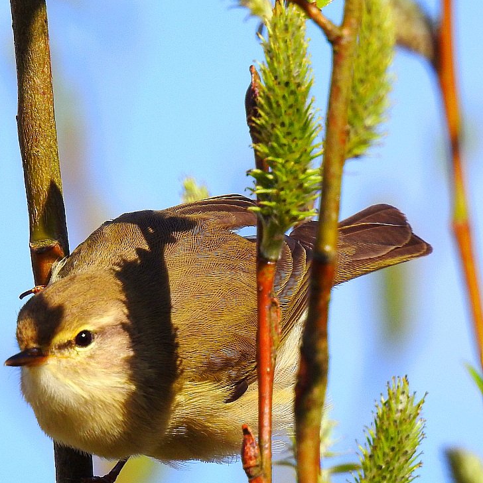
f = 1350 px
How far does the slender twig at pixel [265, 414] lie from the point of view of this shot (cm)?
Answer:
roughly 30.6 cm
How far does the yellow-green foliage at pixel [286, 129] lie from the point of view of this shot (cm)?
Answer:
roughly 29.8 cm
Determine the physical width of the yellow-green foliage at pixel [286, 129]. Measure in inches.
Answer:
roughly 0.6 in
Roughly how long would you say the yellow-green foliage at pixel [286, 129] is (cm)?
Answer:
roughly 5.6 cm
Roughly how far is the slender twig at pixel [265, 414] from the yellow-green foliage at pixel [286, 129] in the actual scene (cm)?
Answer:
roughly 6.4 cm
